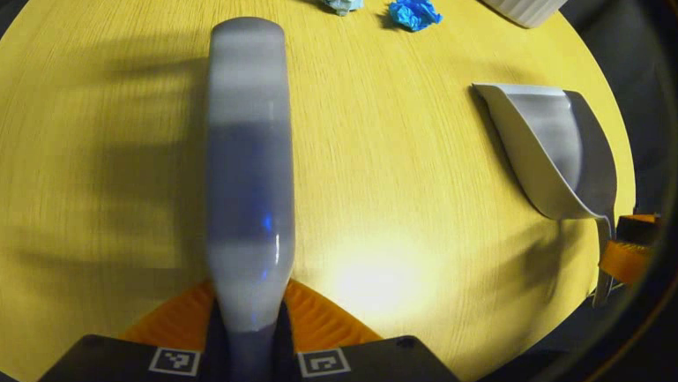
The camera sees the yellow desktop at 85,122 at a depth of 12.3cm.
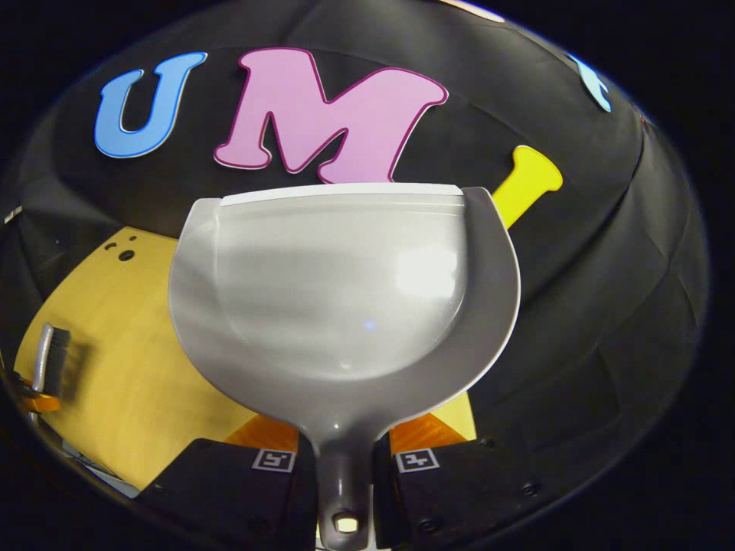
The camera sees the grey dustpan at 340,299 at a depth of 14.1cm.
